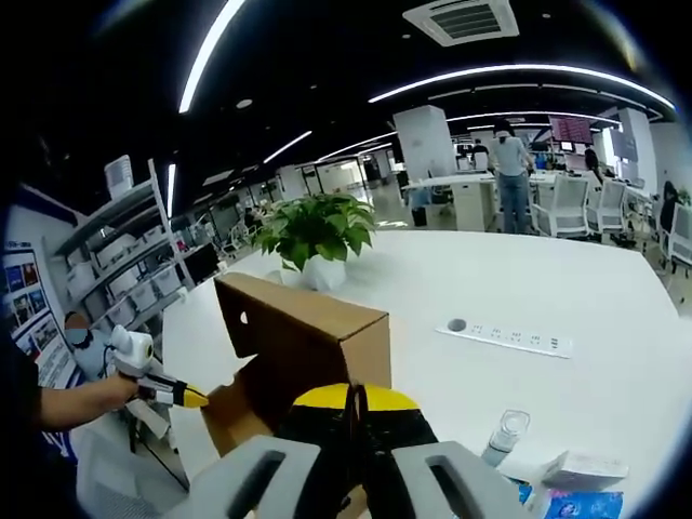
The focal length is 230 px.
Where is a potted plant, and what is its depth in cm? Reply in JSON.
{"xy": [314, 231], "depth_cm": 63.2}
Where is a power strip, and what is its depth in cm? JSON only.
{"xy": [527, 341], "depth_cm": 32.7}
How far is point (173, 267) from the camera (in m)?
1.706
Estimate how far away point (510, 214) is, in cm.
220.2
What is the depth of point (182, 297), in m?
1.156
